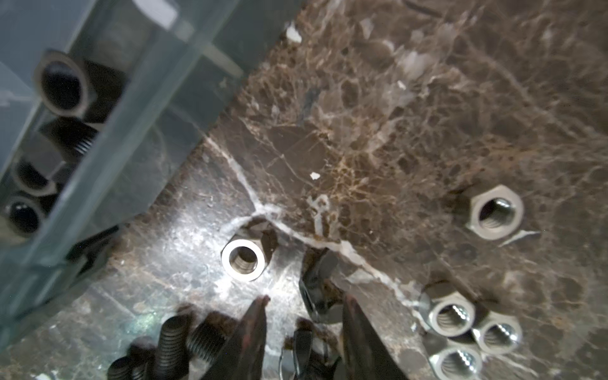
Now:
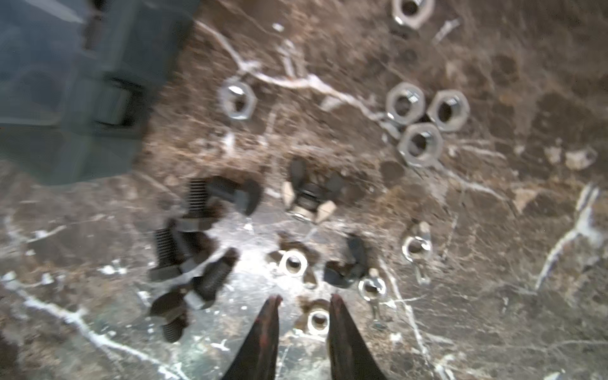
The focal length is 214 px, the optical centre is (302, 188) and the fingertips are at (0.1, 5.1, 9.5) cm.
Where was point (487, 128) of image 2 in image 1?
[528, 344]
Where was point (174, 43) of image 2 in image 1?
[176, 162]
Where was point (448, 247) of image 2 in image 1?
out of view
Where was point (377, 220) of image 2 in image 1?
out of view
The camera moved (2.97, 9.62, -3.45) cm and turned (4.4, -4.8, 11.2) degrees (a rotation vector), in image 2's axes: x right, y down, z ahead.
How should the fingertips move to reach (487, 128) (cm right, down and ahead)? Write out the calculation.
Match in image 1: (528, 344)
Lens distortion: small
Without the rotation = (528, 344) rotated by (-4.4, 4.8, -11.2) degrees = (619, 332)
Shift in y = 332 - 128 = 204 px
Pixels from centre = 332 - 188 = 144 px
Depth = (focal length * move down - pixels from centre * move ahead) / shift = (214 * 9.62 - 144 * (-3.45)) / 204 = (2058.68 - (-496.8)) / 204 = 2555.48 / 204 = 12.5 cm
Right of the camera ~ 10.9 cm
Down from the camera ~ -3.3 cm
Offset = (right, down, depth) - fingertips = (10.9, -3.3, 12.5) - (0.1, 5.1, 9.5) = (10.8, -8.4, 3.0) cm
Between the fingers? no
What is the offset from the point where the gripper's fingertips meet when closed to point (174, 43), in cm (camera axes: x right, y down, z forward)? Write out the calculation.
Match in image 1: (176, 162)
Lens distortion: small
Without the rotation = (176, 162) rotated by (-4.4, 4.8, -11.2) degrees = (198, 201)
Shift in y = 201 - 43 = 158 px
Pixels from centre = 201 - 188 = 13 px
Depth = (focal length * move down - pixels from centre * move ahead) / shift = (214 * 9.62 - 13 * (-3.45)) / 158 = (2058.68 - (-44.85)) / 158 = 2103.53 / 158 = 13.3 cm
Right of the camera ~ -8.0 cm
Down from the camera ~ -8.4 cm
Offset = (right, down, depth) - fingertips = (-8.0, -8.4, 13.3) - (0.1, 5.1, 9.5) = (-8.1, -13.5, 3.8) cm
Between the fingers? no
